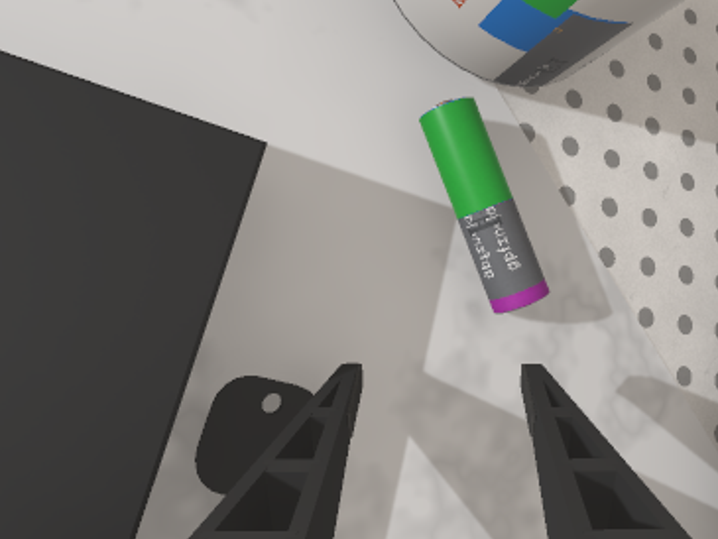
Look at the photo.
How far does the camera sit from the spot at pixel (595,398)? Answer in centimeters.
14.3 cm
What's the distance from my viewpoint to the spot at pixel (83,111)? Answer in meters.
0.098 m
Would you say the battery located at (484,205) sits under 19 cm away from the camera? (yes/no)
Yes
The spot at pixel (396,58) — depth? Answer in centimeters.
13.8 cm
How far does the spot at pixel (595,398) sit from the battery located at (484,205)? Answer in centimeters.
6.1 cm
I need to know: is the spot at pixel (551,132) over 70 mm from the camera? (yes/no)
Yes
